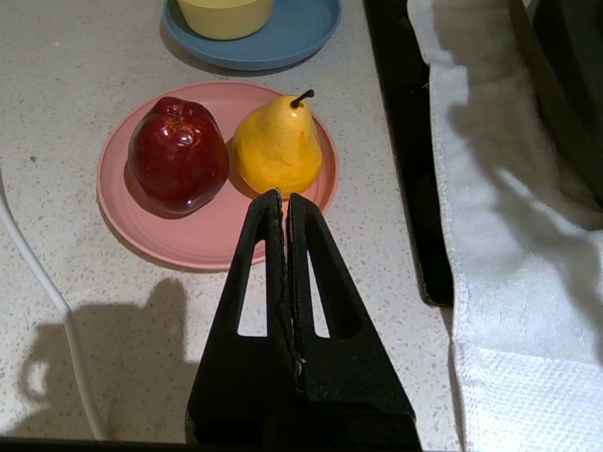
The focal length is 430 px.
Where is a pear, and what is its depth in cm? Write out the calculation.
Pixel: (278, 157)
Opposite edges: (234, 151), (317, 141)
Size in the image = sqrt((317 - 234)^2 + (151 - 141)^2) = 84 px
Real size: about 6.6 cm
Depth = focal length * real size / size in the image = 430 * 6.6 / 84 = 33.8 cm
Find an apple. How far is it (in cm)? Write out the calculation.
Pixel: (178, 159)
Opposite edges: (150, 109), (207, 201)
Size in the image = sqrt((207 - 150)^2 + (201 - 109)^2) = 108 px
Real size: about 8.0 cm
Depth = focal length * real size / size in the image = 430 * 8.0 / 108 = 31.9 cm
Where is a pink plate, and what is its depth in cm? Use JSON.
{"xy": [190, 241], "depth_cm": 35.1}
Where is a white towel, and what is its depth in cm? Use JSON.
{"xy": [555, 265], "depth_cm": 32.9}
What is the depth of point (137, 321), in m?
0.32
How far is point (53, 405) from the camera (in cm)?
28.8
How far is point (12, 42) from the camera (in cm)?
50.3
